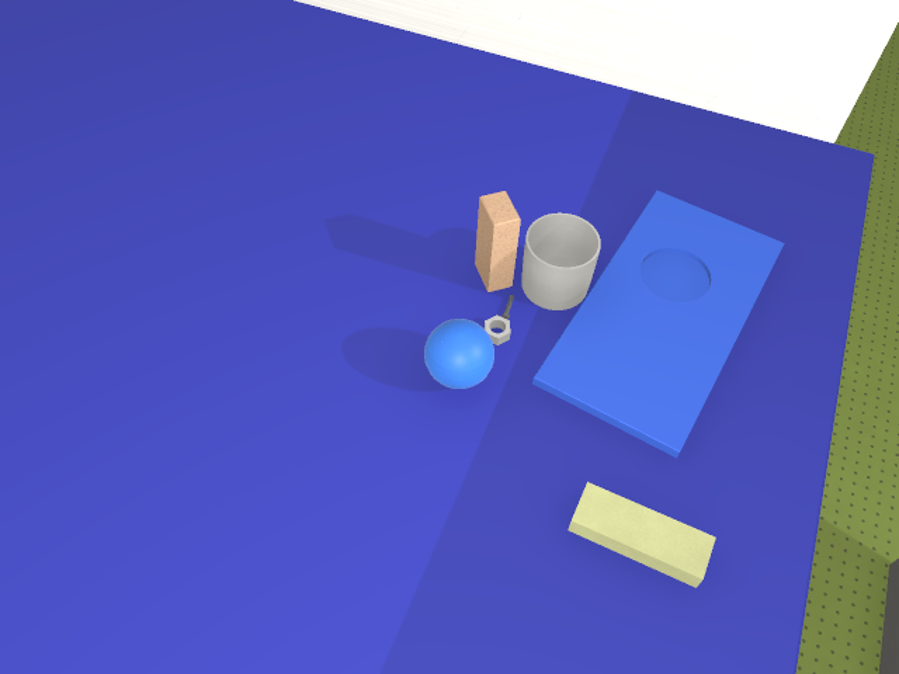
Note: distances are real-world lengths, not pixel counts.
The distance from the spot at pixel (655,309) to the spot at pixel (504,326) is 3.9 inches.
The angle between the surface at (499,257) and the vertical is 0°.
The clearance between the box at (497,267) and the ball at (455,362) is 1.8 inches.
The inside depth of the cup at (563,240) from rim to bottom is 1.6 inches.
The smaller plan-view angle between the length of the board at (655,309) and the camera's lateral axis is 58°.
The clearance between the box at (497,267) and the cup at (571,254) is 0.2 inches.
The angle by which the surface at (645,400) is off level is 0°.
